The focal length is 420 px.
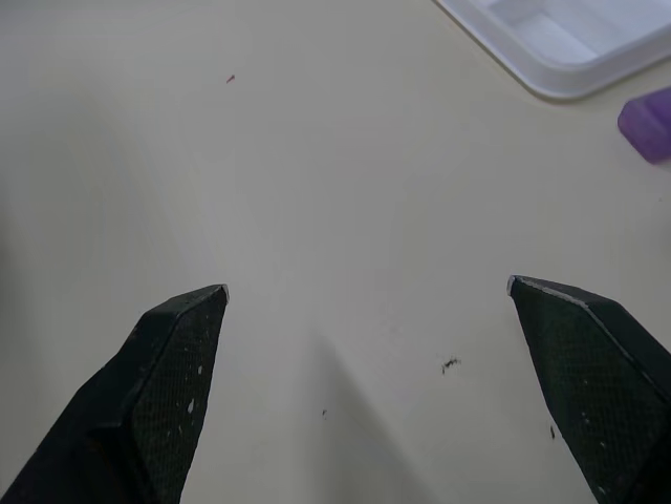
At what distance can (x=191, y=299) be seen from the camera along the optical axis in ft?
0.283

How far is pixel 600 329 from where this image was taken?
6.9 cm

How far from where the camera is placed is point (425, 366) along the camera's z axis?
0.146 metres

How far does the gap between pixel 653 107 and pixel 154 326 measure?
0.661 feet

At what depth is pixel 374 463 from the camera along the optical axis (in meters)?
0.135

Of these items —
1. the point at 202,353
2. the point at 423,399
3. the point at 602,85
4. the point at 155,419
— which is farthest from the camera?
the point at 602,85

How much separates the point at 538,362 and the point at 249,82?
0.708ft

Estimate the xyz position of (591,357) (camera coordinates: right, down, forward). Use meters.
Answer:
(0.045, 0.018, 0.071)

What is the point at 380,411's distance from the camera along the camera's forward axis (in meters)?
0.143

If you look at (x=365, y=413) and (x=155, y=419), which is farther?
(x=365, y=413)

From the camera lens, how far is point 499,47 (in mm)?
207

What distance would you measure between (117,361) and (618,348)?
0.080 metres

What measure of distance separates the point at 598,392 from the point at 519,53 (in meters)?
0.183

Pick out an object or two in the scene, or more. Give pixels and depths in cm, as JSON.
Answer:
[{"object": "case", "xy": [571, 42], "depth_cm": 20.6}]

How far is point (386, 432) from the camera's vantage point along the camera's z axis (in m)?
0.139

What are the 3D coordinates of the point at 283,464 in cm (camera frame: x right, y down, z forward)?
(-1.6, 7.2, 13.8)

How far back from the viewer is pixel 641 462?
0.061 meters

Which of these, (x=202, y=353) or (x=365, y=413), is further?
(x=365, y=413)
